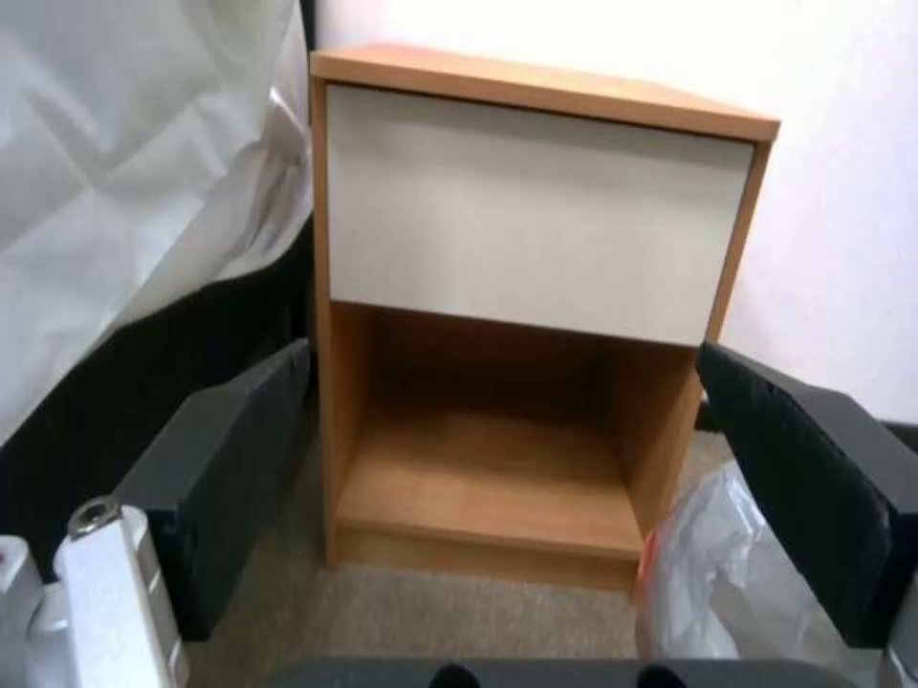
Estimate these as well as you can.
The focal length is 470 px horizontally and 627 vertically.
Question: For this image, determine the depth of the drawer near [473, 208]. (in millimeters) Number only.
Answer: 411

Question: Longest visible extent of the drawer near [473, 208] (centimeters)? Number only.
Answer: 35.5

